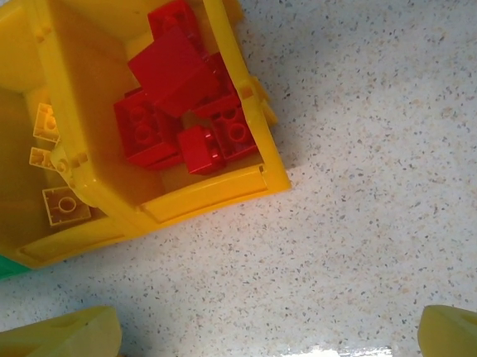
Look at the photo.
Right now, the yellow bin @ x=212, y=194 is 14.5 centimeters from the gripper tips.
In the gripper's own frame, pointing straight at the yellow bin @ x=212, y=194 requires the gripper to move down.
